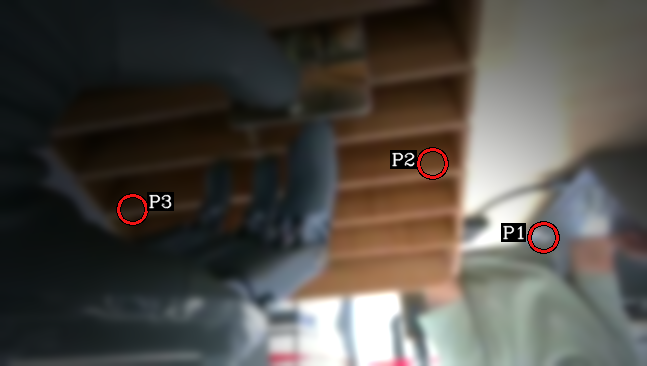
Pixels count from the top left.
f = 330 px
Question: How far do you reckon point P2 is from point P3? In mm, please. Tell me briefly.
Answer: approx 184 millimeters

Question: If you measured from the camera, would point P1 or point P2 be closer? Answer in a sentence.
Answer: I'd say point P2.

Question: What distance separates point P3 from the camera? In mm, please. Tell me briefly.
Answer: About 205 millimeters from the camera.

